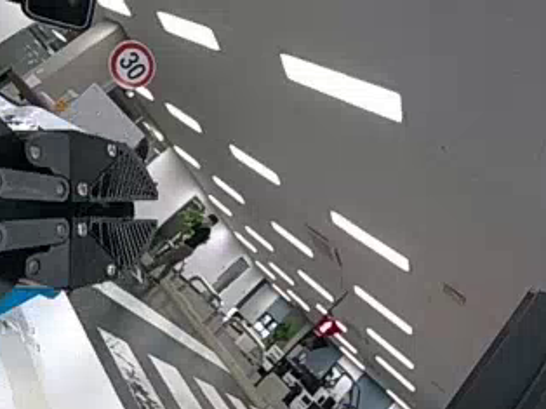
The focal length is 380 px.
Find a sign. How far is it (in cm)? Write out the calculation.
Position in the image: (133, 56)
Edges: (108, 64), (153, 64)
Span in pixels = 153 - 108 = 45 px
True span ≈ 44.2 cm
Depth = focal length × true span / span in pixels = 380 × 44.2 / 45 = 373.2 cm
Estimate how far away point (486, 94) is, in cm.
216.5
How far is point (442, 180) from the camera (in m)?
2.974
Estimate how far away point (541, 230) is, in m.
2.547
